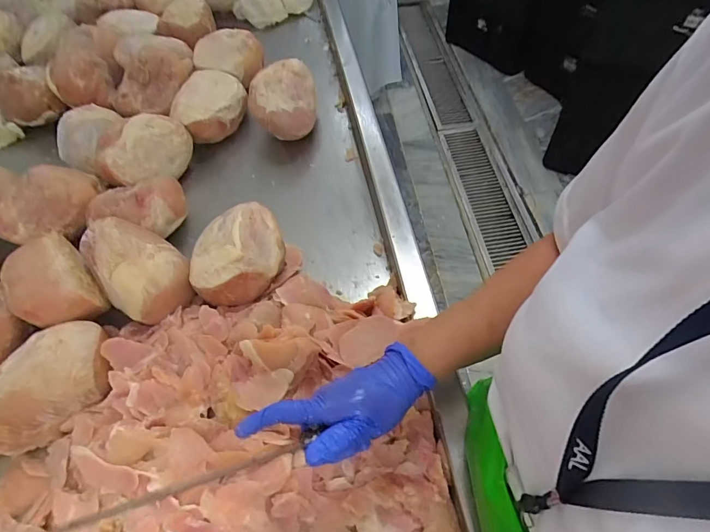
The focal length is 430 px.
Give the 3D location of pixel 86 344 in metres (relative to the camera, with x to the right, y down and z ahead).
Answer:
(-0.319, 0.094, 0.514)

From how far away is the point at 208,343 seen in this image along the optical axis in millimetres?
526

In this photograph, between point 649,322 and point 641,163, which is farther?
point 641,163

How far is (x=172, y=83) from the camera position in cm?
85.1

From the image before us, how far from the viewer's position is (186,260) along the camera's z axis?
1.934 ft

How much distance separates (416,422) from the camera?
1.596 ft

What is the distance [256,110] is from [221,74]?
145 millimetres

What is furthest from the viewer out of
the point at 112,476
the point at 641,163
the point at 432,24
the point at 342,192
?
the point at 432,24

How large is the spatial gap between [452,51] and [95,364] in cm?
230.3

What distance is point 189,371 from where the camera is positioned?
515 mm

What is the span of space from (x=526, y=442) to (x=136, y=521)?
14.56 inches

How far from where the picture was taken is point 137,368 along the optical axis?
20.59 inches

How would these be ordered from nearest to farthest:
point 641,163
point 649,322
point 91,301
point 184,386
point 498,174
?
point 649,322
point 641,163
point 184,386
point 91,301
point 498,174

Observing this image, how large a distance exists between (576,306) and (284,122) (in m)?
0.613

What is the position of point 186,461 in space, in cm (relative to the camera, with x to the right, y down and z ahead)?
(-16.8, 19.5, 43.2)

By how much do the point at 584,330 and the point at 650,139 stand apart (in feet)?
0.346

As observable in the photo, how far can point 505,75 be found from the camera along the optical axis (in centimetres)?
207.2

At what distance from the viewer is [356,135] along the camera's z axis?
77.1 cm

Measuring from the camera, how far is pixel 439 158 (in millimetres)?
1918

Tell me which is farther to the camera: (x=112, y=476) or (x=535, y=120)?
(x=535, y=120)

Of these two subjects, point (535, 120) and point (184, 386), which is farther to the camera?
point (535, 120)

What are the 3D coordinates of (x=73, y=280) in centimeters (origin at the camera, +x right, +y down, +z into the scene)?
(-36.3, 1.9, 55.9)

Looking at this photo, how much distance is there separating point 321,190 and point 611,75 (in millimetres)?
1222
